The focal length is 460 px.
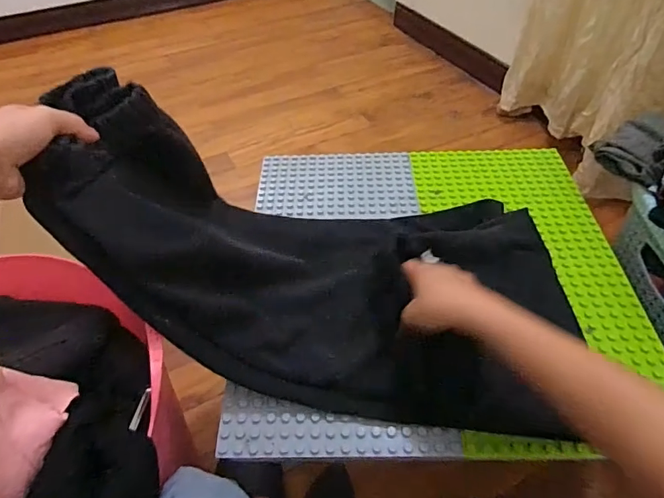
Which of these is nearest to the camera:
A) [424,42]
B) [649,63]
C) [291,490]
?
[291,490]

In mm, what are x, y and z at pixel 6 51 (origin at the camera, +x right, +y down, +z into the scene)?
(-1263, -766, 1772)

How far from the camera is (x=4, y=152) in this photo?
32.8cm

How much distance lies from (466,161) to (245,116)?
82.9 cm

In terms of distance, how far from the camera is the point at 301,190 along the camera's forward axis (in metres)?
0.744

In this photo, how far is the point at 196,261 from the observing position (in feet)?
1.634

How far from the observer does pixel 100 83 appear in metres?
0.412

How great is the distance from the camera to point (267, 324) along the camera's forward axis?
1.716 ft

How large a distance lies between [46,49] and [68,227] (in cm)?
183.1

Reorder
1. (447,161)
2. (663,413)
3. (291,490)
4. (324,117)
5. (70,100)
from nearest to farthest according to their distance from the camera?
(663,413) → (70,100) → (291,490) → (447,161) → (324,117)

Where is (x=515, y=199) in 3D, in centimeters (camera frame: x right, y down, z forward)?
(28.4, -7.7, 71.3)

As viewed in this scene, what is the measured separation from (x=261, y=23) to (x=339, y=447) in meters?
1.890

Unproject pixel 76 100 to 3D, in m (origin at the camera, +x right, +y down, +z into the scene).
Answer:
(-0.221, -0.128, 0.395)

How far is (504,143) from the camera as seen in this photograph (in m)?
1.309

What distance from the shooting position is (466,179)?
2.470ft

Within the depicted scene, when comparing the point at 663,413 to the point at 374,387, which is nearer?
the point at 663,413

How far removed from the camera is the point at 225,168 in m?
1.272

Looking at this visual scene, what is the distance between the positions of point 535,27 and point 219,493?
1.283 m

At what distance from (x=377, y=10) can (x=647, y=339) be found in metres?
1.775

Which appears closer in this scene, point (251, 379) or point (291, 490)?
point (251, 379)

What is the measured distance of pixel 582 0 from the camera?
1.080 metres

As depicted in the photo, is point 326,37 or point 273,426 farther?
point 326,37

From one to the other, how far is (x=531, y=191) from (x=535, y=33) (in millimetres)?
715
